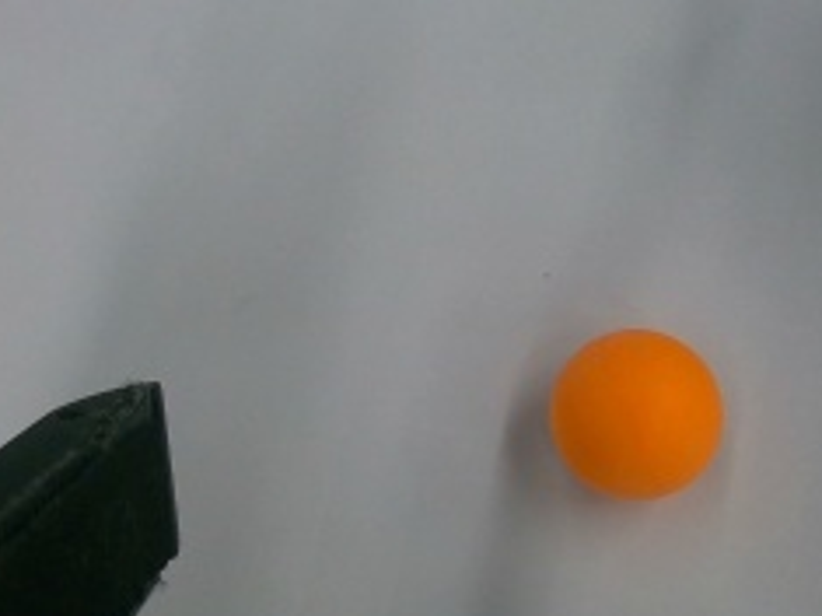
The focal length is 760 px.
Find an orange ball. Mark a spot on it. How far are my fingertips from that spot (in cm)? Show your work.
Where the fingertips would meet: at (537, 404), depth ≈ 11.2 cm
Orange ball: at (634, 397), depth ≈ 16.1 cm
Forward = object depth − fingertip depth = 16.1 − 11.2 = 4.9 cm
Right of the fingertips ≈ 2.5 cm
Down from the fingertips ≈ 0.1 cm
Total distance = √(forward² + right² + down²) = √(4.9² + 2.5² + 0.1²) = 5.5 cm
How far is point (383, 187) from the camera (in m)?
0.223
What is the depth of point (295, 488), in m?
0.199
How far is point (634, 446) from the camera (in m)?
0.162
